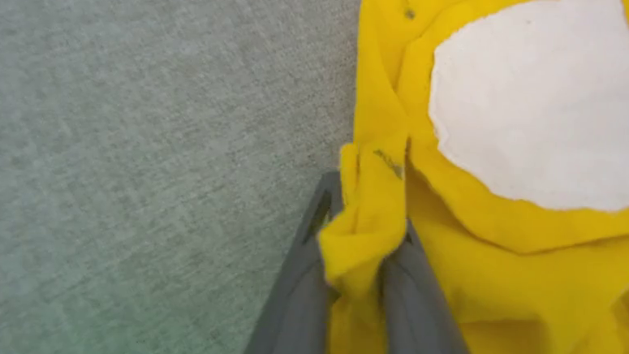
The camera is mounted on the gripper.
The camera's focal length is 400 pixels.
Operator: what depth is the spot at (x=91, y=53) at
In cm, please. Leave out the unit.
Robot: 10.4
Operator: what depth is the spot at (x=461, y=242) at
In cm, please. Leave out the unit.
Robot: 9.0
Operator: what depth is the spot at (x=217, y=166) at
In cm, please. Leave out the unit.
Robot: 10.3
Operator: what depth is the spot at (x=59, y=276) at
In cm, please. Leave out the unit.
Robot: 9.6
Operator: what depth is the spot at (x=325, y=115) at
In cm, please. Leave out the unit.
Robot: 10.8
